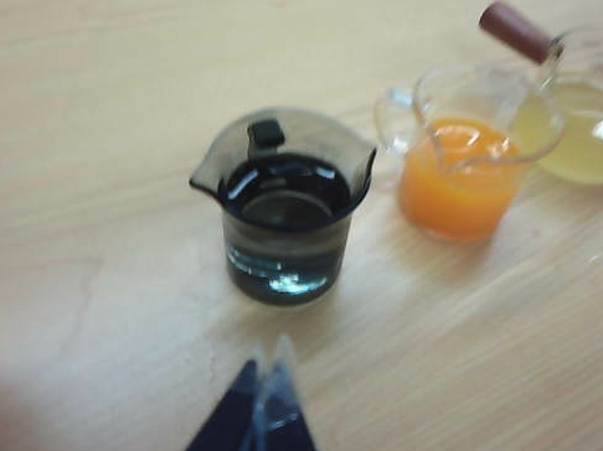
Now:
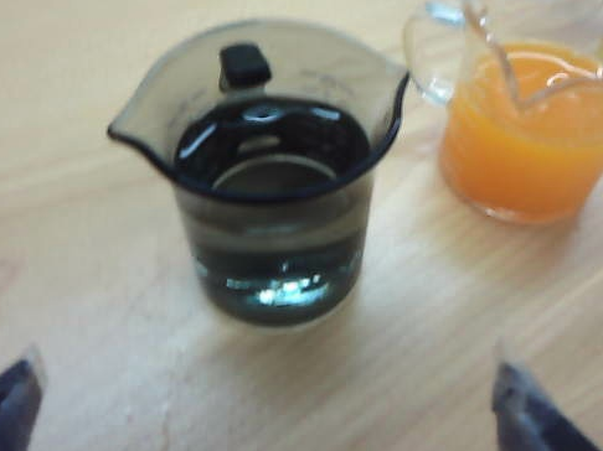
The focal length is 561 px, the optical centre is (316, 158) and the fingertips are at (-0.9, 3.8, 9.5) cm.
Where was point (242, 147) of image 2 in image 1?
[262, 185]
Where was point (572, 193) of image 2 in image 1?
[485, 223]
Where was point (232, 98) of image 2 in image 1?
[258, 155]
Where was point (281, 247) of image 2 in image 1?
[289, 254]
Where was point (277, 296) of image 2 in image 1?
[284, 285]
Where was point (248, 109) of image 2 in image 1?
[269, 163]
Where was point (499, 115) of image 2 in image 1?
[435, 172]
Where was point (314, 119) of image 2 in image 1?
[312, 170]
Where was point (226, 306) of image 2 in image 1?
[249, 291]
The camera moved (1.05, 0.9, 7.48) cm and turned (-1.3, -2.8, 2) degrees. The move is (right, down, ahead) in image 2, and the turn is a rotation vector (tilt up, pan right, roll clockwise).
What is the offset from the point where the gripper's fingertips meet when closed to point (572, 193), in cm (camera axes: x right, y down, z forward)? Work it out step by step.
Same point in image 1: (485, 223)
Lens distortion: small
With the camera's turn undone = (485, 223) rotated by (1.3, 2.8, -2) degrees = (517, 205)
Parallax in x = 517 − 572 = -55 px
Pixels from centre = 517 − 316 = 201 px
Depth = (focal length × move right − pixels from centre × move ahead) ÷ parallax = (561 × 1.05 − 201 × 7.48) ÷ (-55) = (589.05 − 1503.48) ÷ (-55) = -914.43 ÷ (-55) = 16.6 cm
Right of the camera = (x − centre x) × depth ÷ focal length = (572 − 316) × 16.6 ÷ 561 = 7.6 cm
Down from the camera = (y − centre y) × depth ÷ focal length = (193 − 158) × 16.6 ÷ 561 = 1.0 cm
Offset = (right, down, depth) − fingertips = (7.6, 1.0, 16.6) − (-0.9, 3.8, 9.5) = (8.5, -2.8, 7.1) cm
If I closed now, would that point be between the fingertips? no
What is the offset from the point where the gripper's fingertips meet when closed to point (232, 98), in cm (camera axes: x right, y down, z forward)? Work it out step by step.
Same point in image 1: (258, 155)
Lens distortion: small
With the camera's turn undone = (258, 155) rotated by (1.3, 2.8, -2) degrees = (285, 144)
Parallax in x = 285 − 232 = 53 px
Pixels from centre = 285 − 316 = -31 px
Depth = (focal length × move right − pixels from centre × move ahead) ÷ parallax = (561 × 1.05 − (-31) × 7.48) ÷ 53 = (589.05 − (-231.88)) ÷ 53 = 820.93 ÷ 53 = 15.5 cm
Right of the camera = (x − centre x) × depth ÷ focal length = (232 − 316) × 15.5 ÷ 561 = -2.3 cm
Down from the camera = (y − centre y) × depth ÷ focal length = (98 − 158) × 15.5 ÷ 561 = -1.7 cm
Offset = (right, down, depth) − fingertips = (-2.3, -1.7, 15.5) − (-0.9, 3.8, 9.5) = (-1.4, -5.5, 6.0) cm
If I closed now, would that point be between the fingertips? no
